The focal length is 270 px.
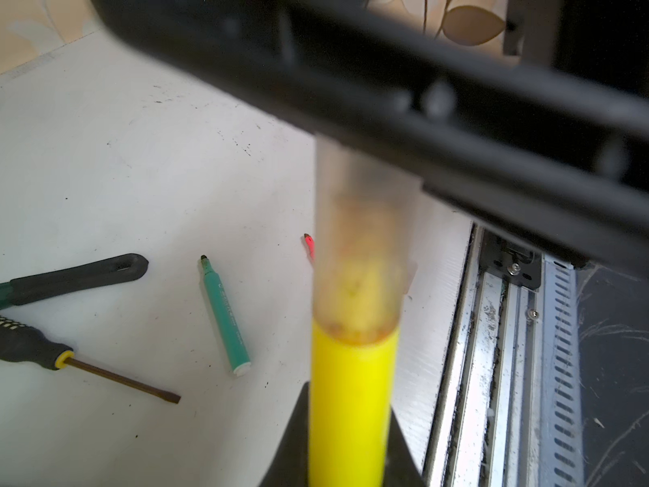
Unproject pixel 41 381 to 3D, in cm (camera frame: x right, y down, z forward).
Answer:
(-23.1, 10.5, 23.9)

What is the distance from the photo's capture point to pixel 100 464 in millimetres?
214

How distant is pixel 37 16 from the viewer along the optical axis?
0.461 m

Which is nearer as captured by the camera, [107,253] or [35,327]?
[35,327]

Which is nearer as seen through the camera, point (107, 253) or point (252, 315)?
point (252, 315)

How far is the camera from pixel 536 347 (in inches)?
10.58

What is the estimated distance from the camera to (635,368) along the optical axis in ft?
0.862

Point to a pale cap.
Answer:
[360,235]

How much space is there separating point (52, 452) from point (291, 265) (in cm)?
22.3

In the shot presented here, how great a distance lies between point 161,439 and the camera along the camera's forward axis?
22.3 cm

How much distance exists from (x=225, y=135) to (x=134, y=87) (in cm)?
17.3

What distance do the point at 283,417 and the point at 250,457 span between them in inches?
1.35

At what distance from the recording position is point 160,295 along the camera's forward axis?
27.9 centimetres

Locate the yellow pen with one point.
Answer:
(351, 362)

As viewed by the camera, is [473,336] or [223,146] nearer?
[473,336]

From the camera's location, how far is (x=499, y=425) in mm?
235

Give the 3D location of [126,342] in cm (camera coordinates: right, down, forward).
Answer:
(-17.6, 8.3, 25.6)

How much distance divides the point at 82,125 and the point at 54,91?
90 mm

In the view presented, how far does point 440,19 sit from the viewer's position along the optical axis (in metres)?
0.496
